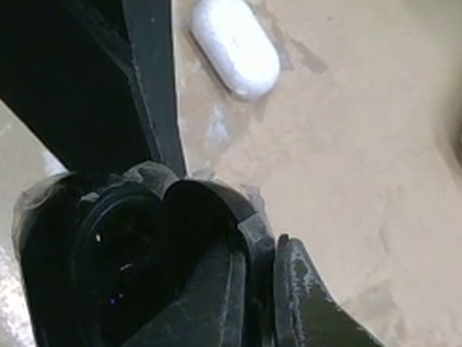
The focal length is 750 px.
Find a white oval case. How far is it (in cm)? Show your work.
Pixel: (234, 44)
Edges: (207, 62), (263, 26)
Span in the image = √((263 − 207)² + (62 − 26)²) = 67 px
Actual span ≈ 4.1 cm
Distance = focal length × actual span ÷ span in the image = 750 × 4.1 ÷ 67 = 45.9 cm
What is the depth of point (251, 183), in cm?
45.7
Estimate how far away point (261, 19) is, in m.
0.481
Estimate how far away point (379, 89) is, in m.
0.526
